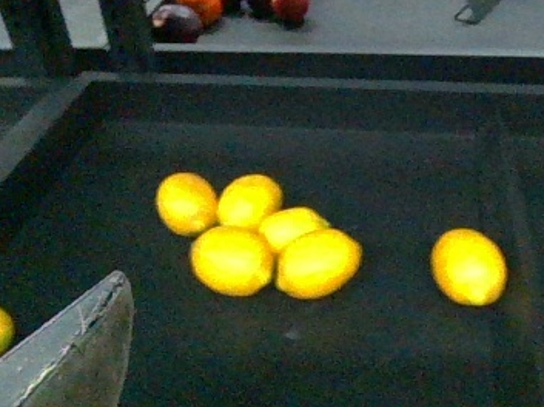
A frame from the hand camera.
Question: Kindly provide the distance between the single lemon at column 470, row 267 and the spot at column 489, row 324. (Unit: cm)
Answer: 6 cm

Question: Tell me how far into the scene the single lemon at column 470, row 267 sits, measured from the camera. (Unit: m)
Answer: 0.58 m

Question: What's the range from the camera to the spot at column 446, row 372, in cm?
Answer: 56 cm

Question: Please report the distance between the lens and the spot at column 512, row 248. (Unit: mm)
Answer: 576 mm

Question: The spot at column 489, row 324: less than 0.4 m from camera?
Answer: nope

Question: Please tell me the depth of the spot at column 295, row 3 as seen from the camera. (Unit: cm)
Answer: 121 cm

